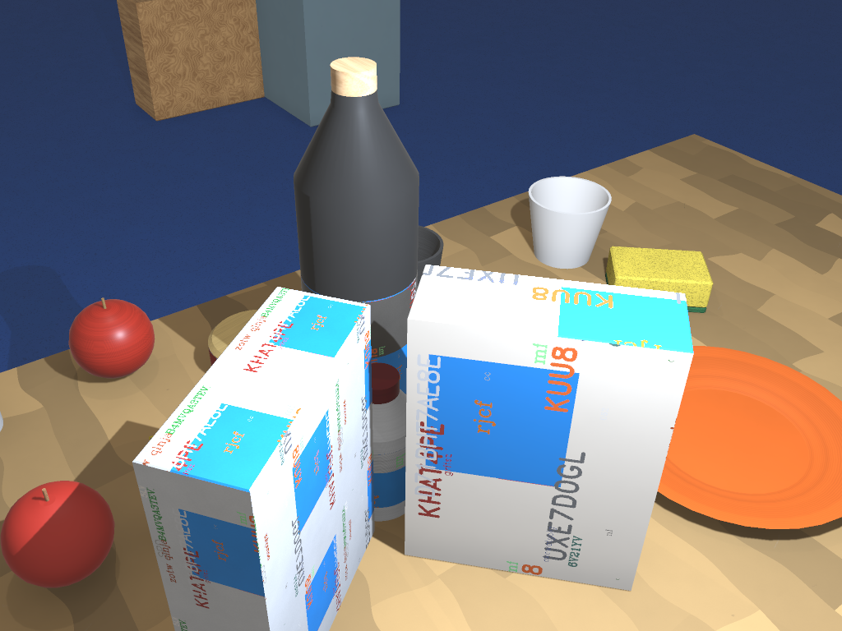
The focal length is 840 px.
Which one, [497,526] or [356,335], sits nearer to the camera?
[356,335]

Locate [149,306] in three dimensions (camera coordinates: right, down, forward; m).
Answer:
(-0.628, -0.022, 1.934)

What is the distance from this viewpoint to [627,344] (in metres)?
0.47

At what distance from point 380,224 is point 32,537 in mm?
304

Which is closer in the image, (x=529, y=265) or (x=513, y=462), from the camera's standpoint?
(x=513, y=462)

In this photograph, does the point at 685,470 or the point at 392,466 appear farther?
the point at 685,470

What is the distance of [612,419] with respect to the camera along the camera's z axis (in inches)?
19.65

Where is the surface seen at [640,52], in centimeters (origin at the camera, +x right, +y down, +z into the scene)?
(91.7, -110.0, 350.2)

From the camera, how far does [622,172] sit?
3.713 feet

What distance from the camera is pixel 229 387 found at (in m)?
0.44

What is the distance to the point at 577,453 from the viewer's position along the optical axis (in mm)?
519

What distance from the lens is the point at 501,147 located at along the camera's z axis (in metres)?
2.69

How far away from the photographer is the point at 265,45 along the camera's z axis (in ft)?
9.41

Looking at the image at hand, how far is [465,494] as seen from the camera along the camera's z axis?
0.56 metres

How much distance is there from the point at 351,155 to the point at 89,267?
5.589 ft

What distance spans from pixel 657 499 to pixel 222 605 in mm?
360

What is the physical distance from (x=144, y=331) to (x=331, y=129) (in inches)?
11.85
